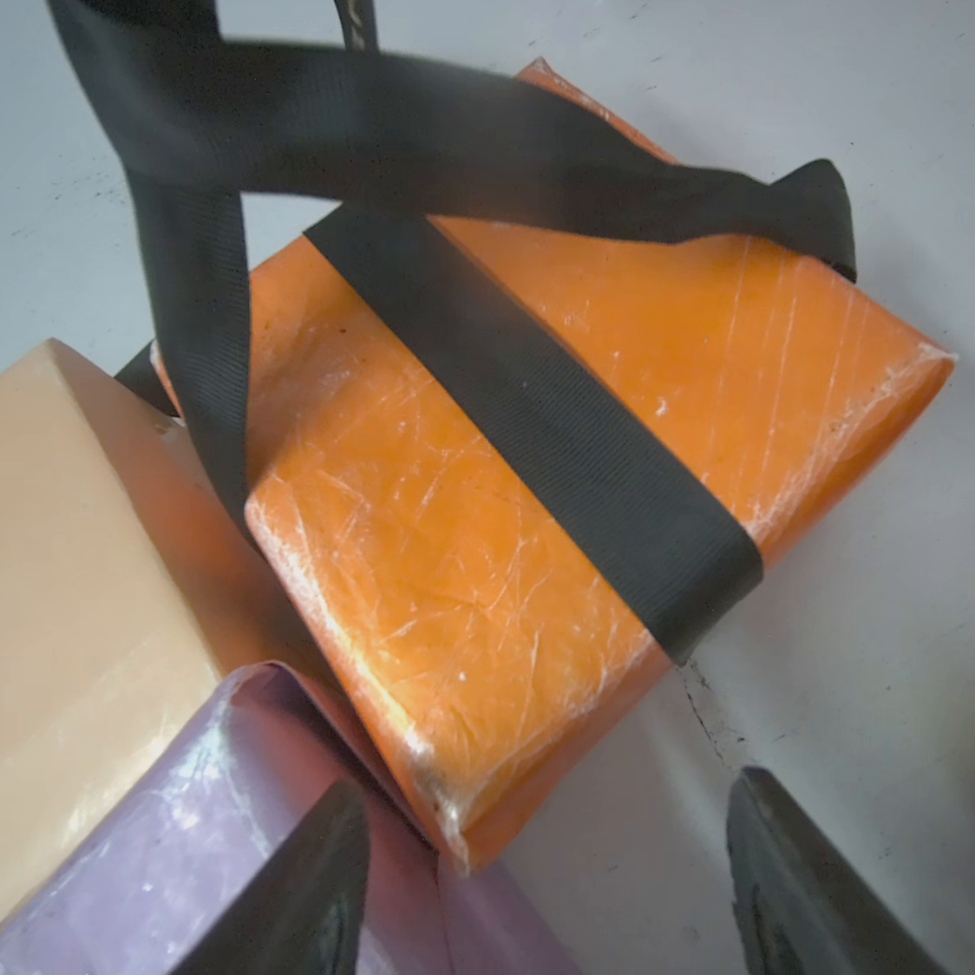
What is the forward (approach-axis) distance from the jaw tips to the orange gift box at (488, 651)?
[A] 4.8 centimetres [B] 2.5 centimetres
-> [B]
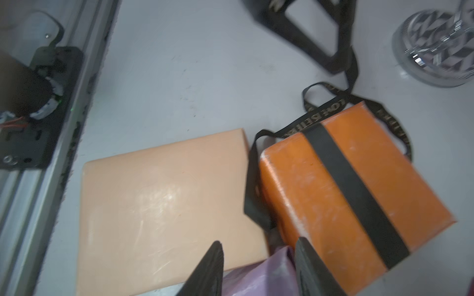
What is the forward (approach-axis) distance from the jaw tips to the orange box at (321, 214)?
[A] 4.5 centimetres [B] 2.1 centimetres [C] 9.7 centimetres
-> [A]
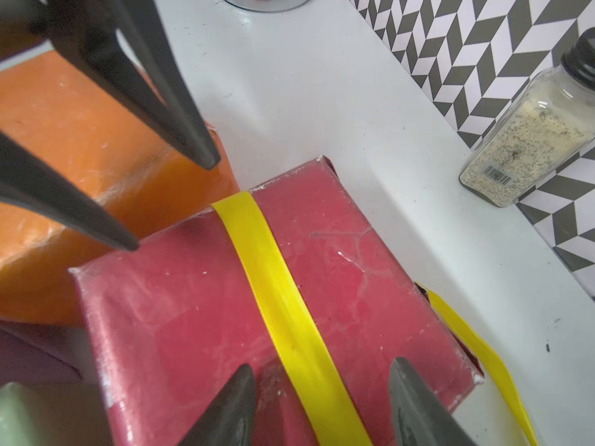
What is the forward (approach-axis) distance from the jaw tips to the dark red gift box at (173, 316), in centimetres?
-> 1.6 centimetres.
